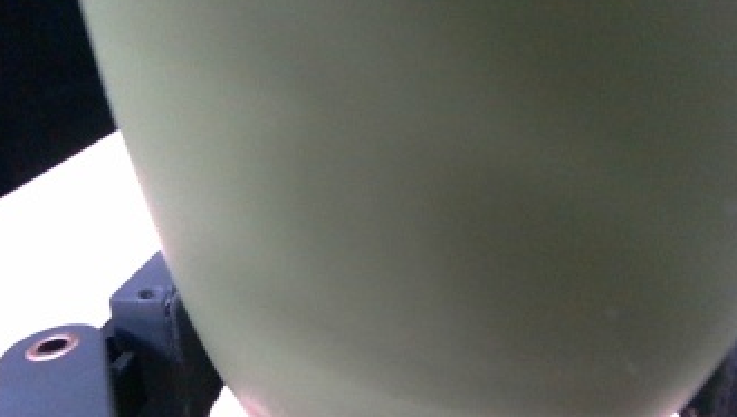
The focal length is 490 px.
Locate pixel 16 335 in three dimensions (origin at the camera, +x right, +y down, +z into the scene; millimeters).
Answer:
(-235, 85, 333)

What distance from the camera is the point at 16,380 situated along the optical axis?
2.50 inches

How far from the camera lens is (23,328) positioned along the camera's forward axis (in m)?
0.34

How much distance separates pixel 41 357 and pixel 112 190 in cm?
41.8

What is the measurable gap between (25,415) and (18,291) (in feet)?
1.23

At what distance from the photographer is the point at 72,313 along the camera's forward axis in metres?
0.34

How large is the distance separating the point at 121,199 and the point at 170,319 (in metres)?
0.40

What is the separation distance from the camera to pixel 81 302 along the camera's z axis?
0.35 metres

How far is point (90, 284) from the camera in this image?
14.25 inches

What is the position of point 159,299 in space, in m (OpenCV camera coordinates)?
(-0.030, 0.013, 0.072)

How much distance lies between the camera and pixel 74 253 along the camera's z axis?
38.6 cm

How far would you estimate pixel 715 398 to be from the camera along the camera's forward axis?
0.07 m

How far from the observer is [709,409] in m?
0.07

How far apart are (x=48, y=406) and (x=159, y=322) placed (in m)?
0.02

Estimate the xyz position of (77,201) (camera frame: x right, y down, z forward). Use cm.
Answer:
(-25.5, -0.6, 43.4)

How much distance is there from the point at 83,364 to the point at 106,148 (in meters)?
0.49

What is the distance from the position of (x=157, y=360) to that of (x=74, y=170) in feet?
1.53

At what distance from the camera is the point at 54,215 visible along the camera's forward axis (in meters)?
0.42
